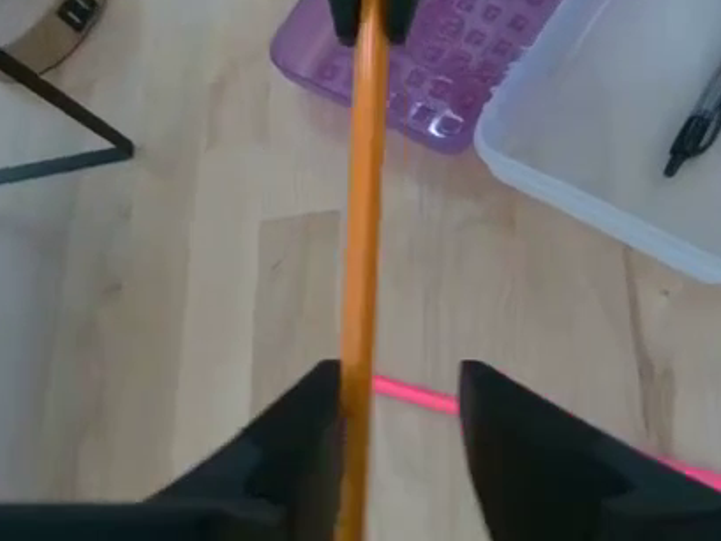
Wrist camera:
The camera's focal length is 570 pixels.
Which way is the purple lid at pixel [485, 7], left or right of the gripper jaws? right
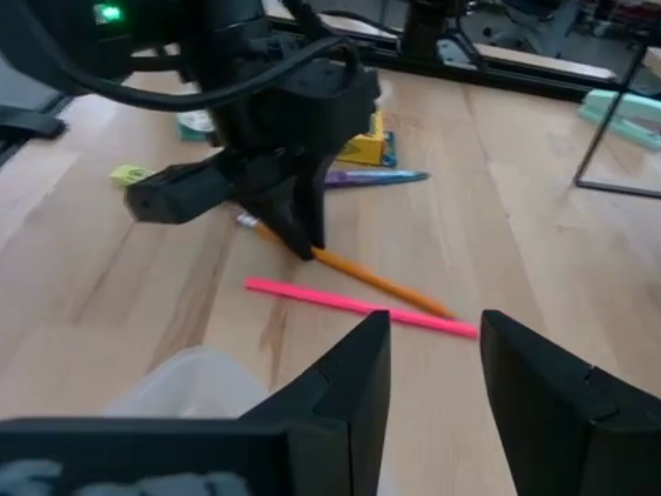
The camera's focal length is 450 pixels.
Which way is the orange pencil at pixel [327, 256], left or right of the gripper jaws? left
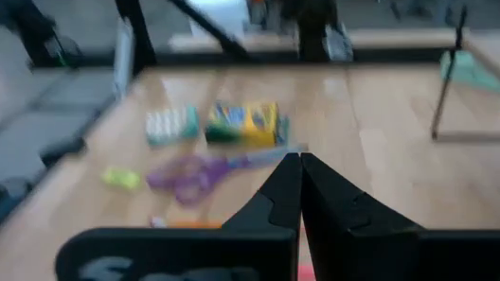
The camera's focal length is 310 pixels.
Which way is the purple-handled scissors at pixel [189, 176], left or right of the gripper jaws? left
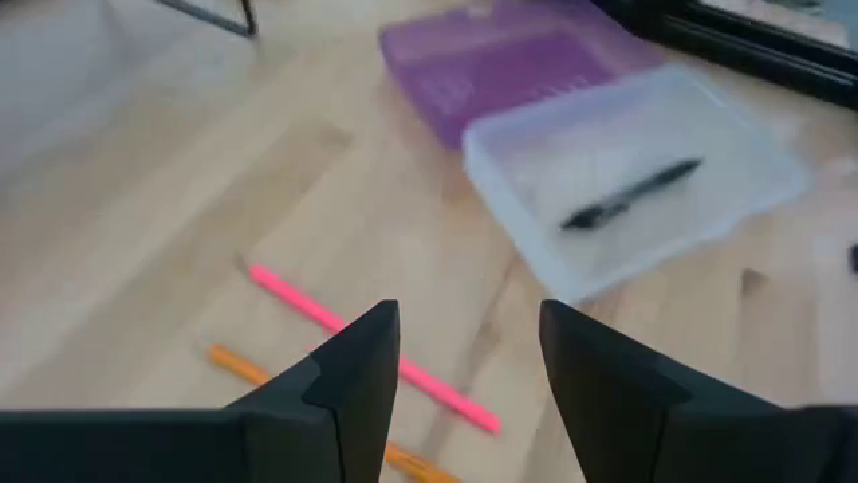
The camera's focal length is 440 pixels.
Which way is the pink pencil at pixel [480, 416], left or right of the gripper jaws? right
